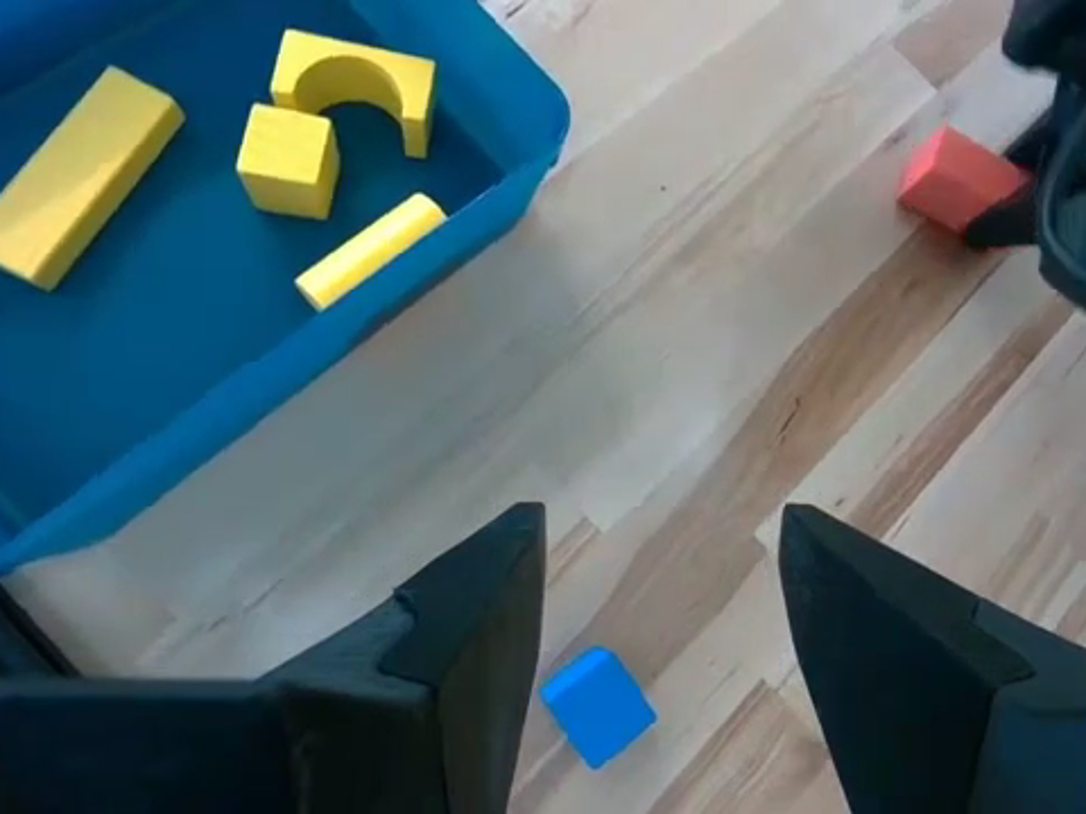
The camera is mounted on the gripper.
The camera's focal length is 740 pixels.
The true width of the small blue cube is 3.2 cm.
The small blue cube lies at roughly 26.3 cm from the camera.
